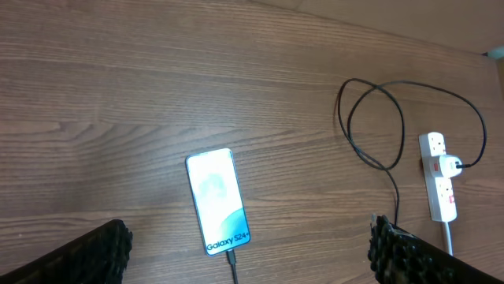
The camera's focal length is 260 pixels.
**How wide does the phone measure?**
0.074 m

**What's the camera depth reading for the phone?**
I'd estimate 0.413 m.

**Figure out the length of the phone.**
Probably 0.156 m.

